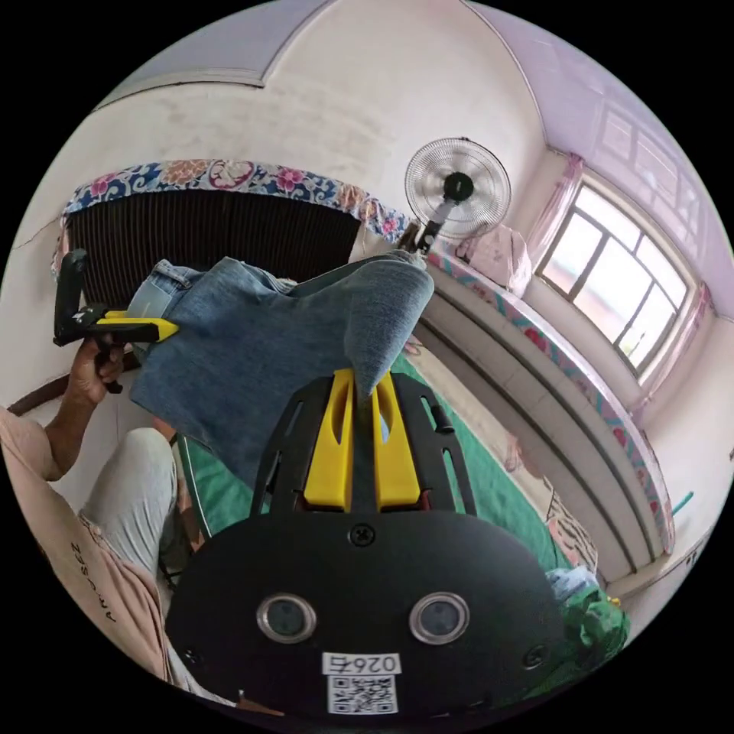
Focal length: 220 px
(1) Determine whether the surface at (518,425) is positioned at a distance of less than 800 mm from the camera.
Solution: no
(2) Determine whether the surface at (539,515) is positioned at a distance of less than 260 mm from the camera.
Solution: no
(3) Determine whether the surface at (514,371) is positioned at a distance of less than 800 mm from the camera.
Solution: no
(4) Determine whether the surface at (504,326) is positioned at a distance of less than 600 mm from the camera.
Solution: no
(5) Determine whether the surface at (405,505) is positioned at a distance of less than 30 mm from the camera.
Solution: no
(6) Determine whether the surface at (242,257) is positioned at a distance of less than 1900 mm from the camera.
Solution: yes
